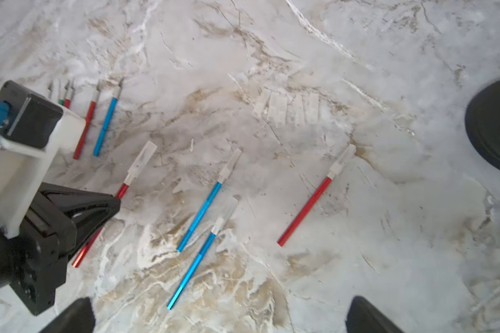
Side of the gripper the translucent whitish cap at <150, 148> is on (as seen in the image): left
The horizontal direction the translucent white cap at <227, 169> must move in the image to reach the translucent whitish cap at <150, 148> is left.
